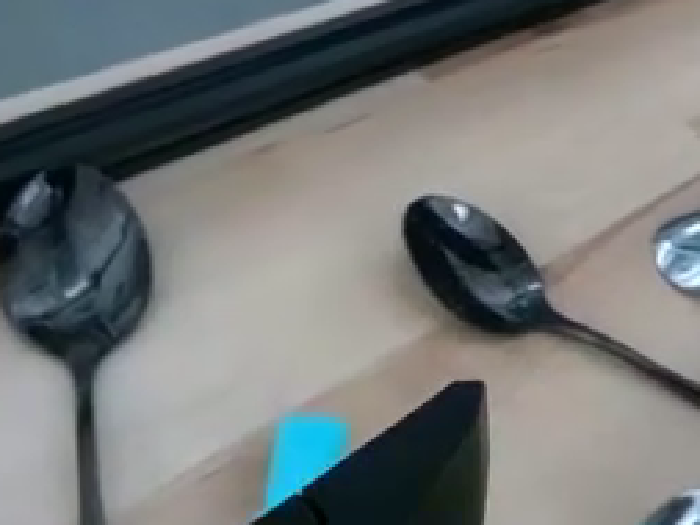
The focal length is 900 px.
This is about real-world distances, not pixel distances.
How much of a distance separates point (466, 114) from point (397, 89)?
0.089 feet

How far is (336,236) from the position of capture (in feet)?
0.978

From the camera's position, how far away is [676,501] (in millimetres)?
238

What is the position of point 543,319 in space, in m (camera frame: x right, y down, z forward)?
(0.062, 0.018, 0.282)

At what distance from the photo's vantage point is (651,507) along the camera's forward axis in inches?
9.98

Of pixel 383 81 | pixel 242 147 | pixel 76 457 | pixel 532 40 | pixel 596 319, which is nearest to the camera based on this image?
pixel 76 457

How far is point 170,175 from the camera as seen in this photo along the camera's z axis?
0.999 feet

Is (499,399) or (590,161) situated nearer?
(499,399)

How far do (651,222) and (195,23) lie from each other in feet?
4.266

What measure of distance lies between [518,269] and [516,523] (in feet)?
0.258

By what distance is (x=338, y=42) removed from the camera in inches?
12.94

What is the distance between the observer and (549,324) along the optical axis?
0.283 m

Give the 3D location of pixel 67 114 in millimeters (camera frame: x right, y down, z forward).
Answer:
(-81, -44, 293)

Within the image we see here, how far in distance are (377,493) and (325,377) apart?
193 mm

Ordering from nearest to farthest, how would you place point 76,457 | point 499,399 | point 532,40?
point 76,457 → point 499,399 → point 532,40

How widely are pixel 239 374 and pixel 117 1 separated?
1.371m

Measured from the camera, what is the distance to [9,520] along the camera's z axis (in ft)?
0.785

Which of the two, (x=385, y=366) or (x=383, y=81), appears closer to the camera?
(x=385, y=366)

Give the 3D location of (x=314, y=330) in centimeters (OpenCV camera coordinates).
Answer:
(-0.9, 2.0, 27.8)

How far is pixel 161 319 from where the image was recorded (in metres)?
0.275

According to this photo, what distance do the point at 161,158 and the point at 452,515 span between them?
238mm

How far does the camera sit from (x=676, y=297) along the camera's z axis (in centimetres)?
29.9

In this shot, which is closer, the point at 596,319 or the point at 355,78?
the point at 596,319
